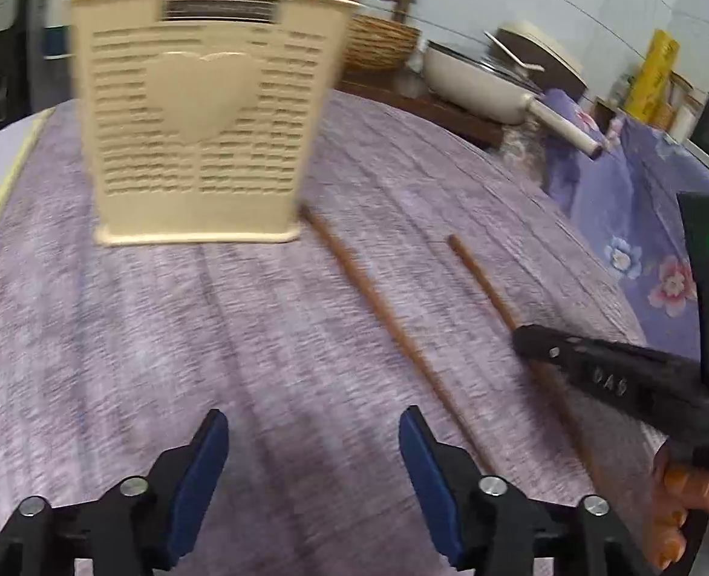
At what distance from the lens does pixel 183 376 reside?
15.1 cm

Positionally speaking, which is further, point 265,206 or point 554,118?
point 554,118

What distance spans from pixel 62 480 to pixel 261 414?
9.3 centimetres

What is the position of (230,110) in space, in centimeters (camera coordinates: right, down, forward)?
(-5.9, -9.0, 16.2)

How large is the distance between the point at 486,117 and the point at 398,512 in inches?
31.03

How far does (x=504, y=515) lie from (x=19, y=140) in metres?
0.503

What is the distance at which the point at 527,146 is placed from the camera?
28.52 inches

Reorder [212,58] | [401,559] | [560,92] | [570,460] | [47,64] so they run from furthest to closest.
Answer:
[560,92], [47,64], [570,460], [212,58], [401,559]

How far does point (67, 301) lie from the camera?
0.157 m

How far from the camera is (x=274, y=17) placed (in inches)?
5.25

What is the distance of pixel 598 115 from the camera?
3.247 feet

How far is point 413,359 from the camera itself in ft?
0.643

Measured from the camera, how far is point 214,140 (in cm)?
17.2

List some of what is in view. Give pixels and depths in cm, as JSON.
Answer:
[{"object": "held chopstick", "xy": [480, 276], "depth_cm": 27.1}, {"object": "cream perforated utensil holder", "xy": [198, 137], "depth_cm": 16.7}]

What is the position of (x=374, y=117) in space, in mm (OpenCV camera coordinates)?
(33, -245, 493)

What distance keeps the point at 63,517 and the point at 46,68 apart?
32.04 inches

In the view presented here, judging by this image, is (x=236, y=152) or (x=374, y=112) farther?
(x=374, y=112)

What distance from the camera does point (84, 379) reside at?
0.435ft
